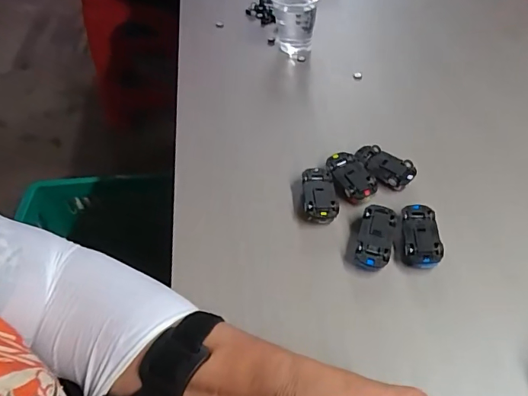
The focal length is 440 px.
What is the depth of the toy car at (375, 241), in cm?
38.7
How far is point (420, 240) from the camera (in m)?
0.380
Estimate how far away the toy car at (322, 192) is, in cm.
42.2
